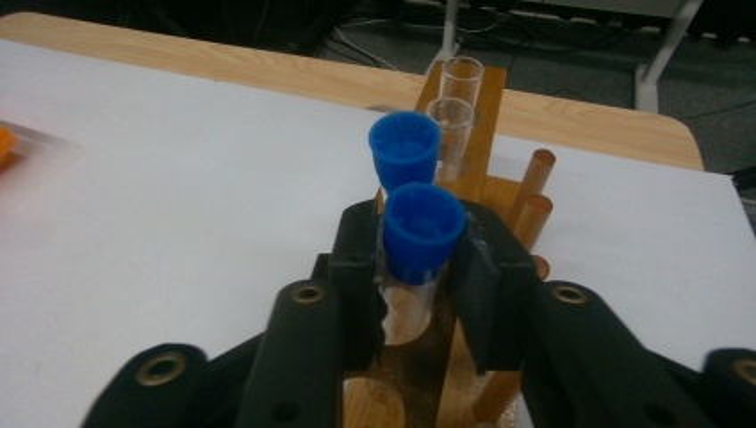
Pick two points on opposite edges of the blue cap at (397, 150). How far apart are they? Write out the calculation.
Real size ≈ 1.3 cm
Opposite edges: (374, 156), (440, 141)
Apparent size = √((440 − 374)² + (156 − 141)²) = 68 px
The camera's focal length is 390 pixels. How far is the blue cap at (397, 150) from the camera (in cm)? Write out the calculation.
Distance = focal length × real size / apparent size = 390 × 1.3 / 68 = 7.5 cm
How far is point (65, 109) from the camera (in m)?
0.325
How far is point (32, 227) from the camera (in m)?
0.240
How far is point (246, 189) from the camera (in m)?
0.257
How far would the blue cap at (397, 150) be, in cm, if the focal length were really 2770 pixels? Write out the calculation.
Distance = focal length × real size / apparent size = 2770 × 1.3 / 68 = 53.0 cm
